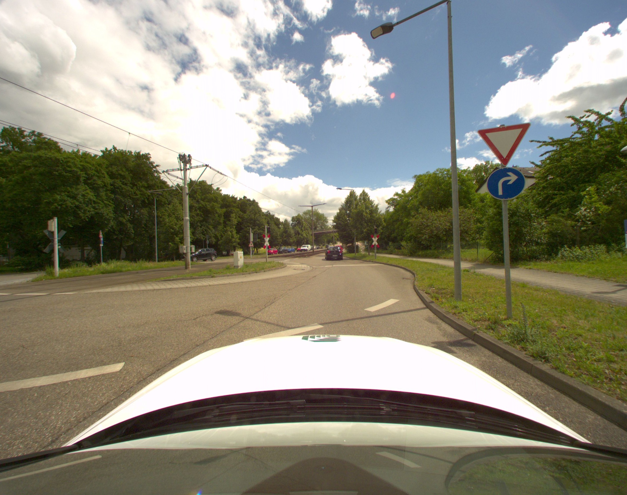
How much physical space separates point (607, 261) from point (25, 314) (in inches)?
765

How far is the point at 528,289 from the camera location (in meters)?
6.56

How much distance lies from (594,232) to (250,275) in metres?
17.3

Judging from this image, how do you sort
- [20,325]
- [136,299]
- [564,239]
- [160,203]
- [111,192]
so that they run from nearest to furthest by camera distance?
[20,325] < [136,299] < [564,239] < [111,192] < [160,203]

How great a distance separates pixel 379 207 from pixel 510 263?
596 inches

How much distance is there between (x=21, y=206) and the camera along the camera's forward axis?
69.4ft

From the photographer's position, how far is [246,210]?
5601 centimetres

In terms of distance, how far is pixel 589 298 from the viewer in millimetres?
5316

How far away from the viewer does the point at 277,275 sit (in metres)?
12.0

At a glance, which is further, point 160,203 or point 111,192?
point 160,203

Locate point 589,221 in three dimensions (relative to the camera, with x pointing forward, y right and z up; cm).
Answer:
(1362, 1577, 141)

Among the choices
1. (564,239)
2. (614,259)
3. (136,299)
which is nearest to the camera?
(136,299)

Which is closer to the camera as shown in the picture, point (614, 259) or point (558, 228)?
point (614, 259)

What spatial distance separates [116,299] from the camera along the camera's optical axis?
6985 mm

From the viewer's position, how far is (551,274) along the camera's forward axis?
344 inches

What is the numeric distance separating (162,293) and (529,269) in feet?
48.6

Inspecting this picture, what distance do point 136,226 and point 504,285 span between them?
41101mm

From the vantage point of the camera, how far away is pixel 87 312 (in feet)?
18.2

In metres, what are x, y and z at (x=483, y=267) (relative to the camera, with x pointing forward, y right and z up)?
(12.06, 8.50, -1.07)

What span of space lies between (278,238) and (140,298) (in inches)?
2086

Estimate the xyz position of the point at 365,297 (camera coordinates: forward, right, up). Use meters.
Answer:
(7.11, 1.46, -1.54)

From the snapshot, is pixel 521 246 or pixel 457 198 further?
pixel 521 246

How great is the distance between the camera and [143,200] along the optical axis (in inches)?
1369
